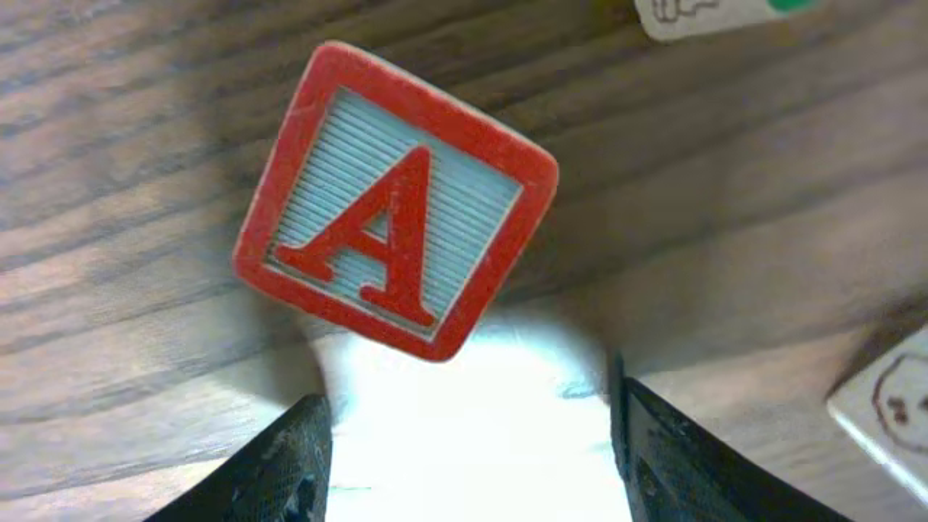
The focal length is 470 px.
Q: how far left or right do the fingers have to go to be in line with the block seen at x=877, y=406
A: 8 cm right
